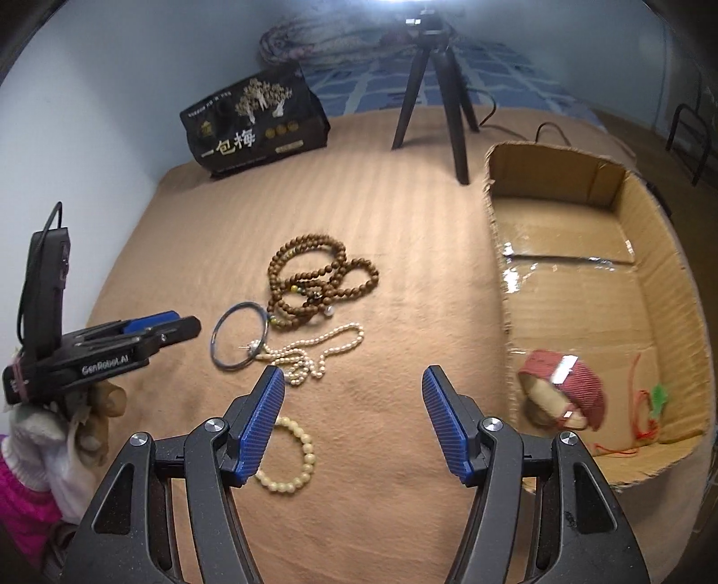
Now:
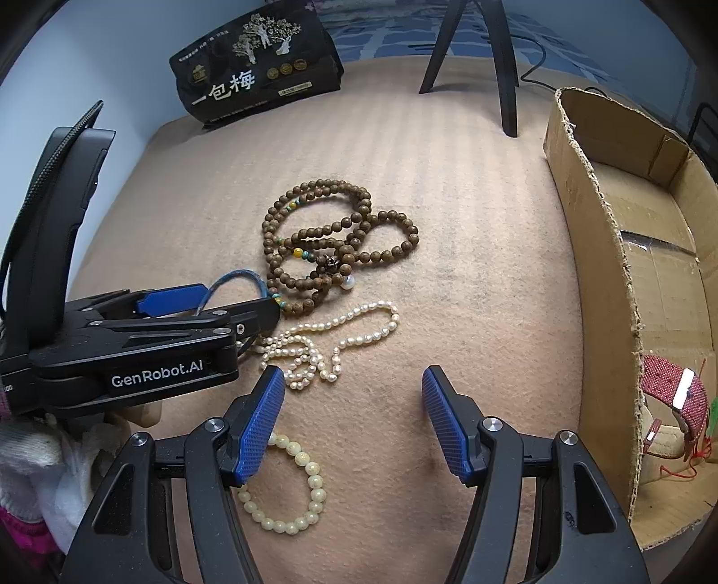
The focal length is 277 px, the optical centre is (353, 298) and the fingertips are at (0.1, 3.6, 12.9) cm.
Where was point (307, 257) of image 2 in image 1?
[300, 292]
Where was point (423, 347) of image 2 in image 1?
[380, 352]
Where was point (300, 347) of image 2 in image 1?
[297, 355]
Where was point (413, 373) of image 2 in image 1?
[372, 370]
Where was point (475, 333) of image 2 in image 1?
[415, 342]
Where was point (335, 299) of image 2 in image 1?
[321, 323]
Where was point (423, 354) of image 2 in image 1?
[379, 357]
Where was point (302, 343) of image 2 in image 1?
[299, 353]
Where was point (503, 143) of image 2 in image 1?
[453, 192]
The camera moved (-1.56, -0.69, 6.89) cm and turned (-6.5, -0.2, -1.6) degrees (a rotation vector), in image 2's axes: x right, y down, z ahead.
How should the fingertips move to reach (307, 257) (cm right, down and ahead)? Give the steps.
In image 1: (300, 292)
Lens distortion: small
Without the rotation = (300, 292) rotated by (6.5, 0.2, 1.6) degrees = (301, 259)
Parallax in x = 301 − 307 = -6 px, too small to triangulate
Depth by eye ≈ 16.4 cm
Right of the camera = (x − centre x) × depth ÷ focal length = (307 − 353) × 16.4 ÷ 277 = -2.7 cm
Down from the camera = (y − centre y) × depth ÷ focal length = (257 − 298) × 16.4 ÷ 277 = -2.4 cm
Offset = (right, down, depth) − fingertips = (-2.7, -2.4, 16.4) − (0.1, 3.6, 12.9) = (-2.8, -6.0, 3.5) cm
Between the fingers? no
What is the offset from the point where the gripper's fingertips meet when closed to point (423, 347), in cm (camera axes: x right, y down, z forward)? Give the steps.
In image 1: (380, 352)
Lens distortion: small
Without the rotation = (380, 352) rotated by (6.5, 0.2, 1.6) degrees = (379, 321)
Parallax in x = 379 − 423 = -44 px
Pixels from centre = 379 − 353 = 26 px
Depth = (focal length × move right − pixels from centre × move ahead) ÷ parallax = (277 × (-1.56) − 26 × 6.89) ÷ (-44) = (-432.12 − 179.14) ÷ (-44) = -611.26 ÷ (-44) = 13.9 cm
Right of the camera = (x − centre x) × depth ÷ focal length = (423 − 353) × 13.9 ÷ 277 = 3.5 cm
Down from the camera = (y − centre y) × depth ÷ focal length = (347 − 298) × 13.9 ÷ 277 = 2.5 cm
Offset = (right, down, depth) − fingertips = (3.5, 2.5, 13.9) − (0.1, 3.6, 12.9) = (3.4, -1.1, 1.0) cm
Between the fingers? maybe
